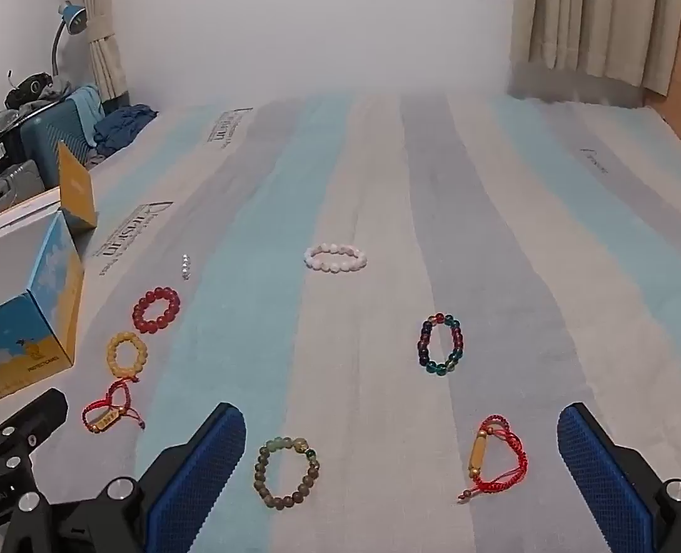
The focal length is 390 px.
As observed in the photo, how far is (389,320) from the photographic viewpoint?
41.0cm

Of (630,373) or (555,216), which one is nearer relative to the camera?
(630,373)

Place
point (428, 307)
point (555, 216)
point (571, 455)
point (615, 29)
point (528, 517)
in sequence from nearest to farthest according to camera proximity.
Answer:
point (571, 455)
point (528, 517)
point (428, 307)
point (555, 216)
point (615, 29)

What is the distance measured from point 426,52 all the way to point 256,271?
3.448 feet

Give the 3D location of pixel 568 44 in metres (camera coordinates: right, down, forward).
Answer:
(0.689, -0.776, 0.922)

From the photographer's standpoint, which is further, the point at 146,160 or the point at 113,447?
the point at 146,160

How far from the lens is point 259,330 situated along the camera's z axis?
16.30 inches

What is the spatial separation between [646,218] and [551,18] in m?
0.77

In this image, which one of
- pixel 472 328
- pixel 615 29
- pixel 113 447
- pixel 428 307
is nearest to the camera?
pixel 113 447

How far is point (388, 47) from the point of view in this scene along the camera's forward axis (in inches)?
44.67

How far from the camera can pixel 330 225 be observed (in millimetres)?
592

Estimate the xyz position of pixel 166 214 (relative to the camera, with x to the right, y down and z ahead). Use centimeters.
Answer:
(-34.2, -12.4, 69.5)

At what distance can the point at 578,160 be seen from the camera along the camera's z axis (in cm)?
79.3

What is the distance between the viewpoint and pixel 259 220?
2.048 ft

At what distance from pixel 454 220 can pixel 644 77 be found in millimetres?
1187

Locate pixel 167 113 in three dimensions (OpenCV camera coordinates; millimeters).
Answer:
(-661, -604, 1248)

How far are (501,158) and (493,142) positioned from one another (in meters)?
0.11

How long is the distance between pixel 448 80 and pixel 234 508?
1340mm

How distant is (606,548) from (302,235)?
1.751 ft

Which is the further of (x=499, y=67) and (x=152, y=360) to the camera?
(x=499, y=67)

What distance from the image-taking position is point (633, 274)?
0.43 m

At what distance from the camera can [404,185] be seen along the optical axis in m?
0.70

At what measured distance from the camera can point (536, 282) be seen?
439 mm
